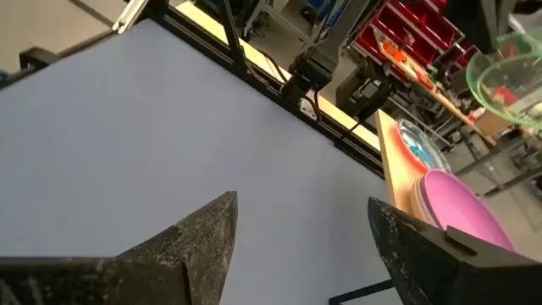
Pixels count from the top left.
How far vertically does the purple plate located at x=458, y=211 sit from the gripper's forward line, in the gripper's own frame? Answer: Down 180 millimeters
Would a move to the left bring the gripper in line with the purple plate located at x=458, y=211? True or false? Answer: False
The purple plate located at x=458, y=211: how far in front of the fingers, along the direction the hand points? Answer: 278 millimeters
